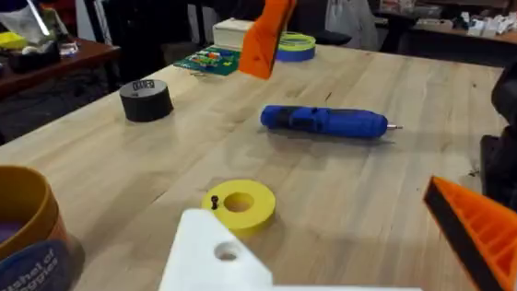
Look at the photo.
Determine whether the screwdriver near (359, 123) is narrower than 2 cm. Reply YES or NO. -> NO
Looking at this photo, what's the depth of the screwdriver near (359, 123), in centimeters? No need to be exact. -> ~53 cm
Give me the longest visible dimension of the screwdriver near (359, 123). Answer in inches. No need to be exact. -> ~9 in
